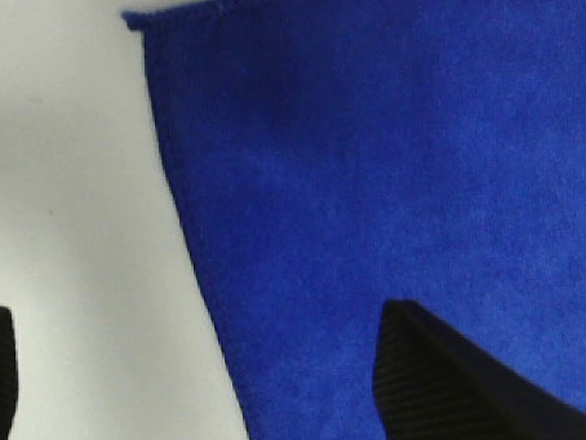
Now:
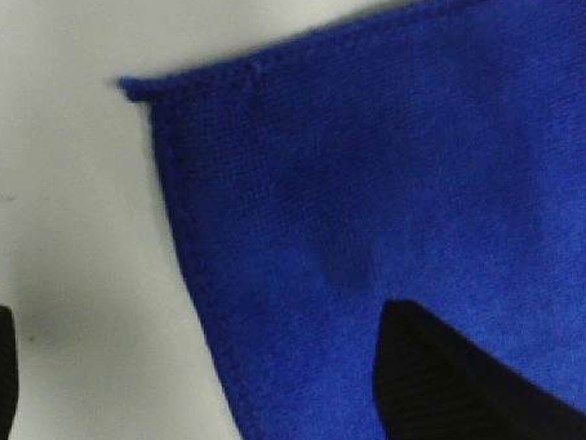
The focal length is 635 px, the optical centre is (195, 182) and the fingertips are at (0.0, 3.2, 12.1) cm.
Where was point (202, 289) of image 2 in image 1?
[178, 180]
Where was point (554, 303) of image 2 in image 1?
[446, 212]
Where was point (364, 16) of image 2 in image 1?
out of view
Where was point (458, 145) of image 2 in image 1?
[370, 78]
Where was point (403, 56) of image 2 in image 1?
[327, 5]
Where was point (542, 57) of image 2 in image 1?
[431, 13]
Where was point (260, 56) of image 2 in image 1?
out of view
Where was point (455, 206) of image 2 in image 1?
[368, 125]
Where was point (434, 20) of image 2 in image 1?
out of view
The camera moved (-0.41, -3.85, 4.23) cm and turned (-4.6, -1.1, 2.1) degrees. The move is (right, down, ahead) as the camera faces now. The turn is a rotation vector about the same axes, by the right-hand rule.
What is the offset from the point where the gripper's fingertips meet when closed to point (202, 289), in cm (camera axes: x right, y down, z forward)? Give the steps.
Same point in image 1: (178, 180)
Lens distortion: small
Without the rotation = (178, 180) rotated by (4.6, 1.1, -2.1) degrees = (189, 129)
Disparity in y = 129 − 289 = -160 px
Pixels from centre = 129 − 182 = -53 px
Depth = (focal length × move down − pixels from centre × move ahead) / disparity = (635 × (-3.85) − (-53) × 4.23) / (-160) = (-2444.75 − (-224.19)) / (-160) = -2220.56 / (-160) = 13.9 cm
Right of the camera = (x − centre x) × depth / focal length = (202 − 195) × 13.9 / 635 = 0.2 cm
Down from the camera = (y − centre y) × depth / focal length = (289 − 182) × 13.9 / 635 = 2.3 cm
From the fingertips = (right, down, depth) − fingertips = (0.2, 2.3, 13.9) − (0.0, 3.2, 12.1) = (0.2, -0.9, 1.8) cm
Would the fingertips close on that exact spot? no
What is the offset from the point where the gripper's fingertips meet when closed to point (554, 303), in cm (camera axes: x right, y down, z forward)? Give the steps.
Same point in image 1: (446, 212)
Lens distortion: small
Without the rotation = (446, 212) rotated by (4.6, 1.1, -2.1) degrees = (460, 152)
Disparity in y = 152 − 303 = -151 px
Pixels from centre = 152 − 182 = -30 px
Depth = (focal length × move down − pixels from centre × move ahead) / disparity = (635 × (-3.85) − (-30) × 4.23) / (-151) = (-2444.75 − (-126.9)) / (-151) = -2317.85 / (-151) = 15.3 cm
Right of the camera ≈ 8.5 cm
Down from the camera ≈ 2.9 cm
From the fingertips = (right, down, depth) − fingertips = (8.5, 2.9, 15.3) − (0.0, 3.2, 12.1) = (8.5, -0.3, 3.2) cm
Would the fingertips close on that exact spot? no
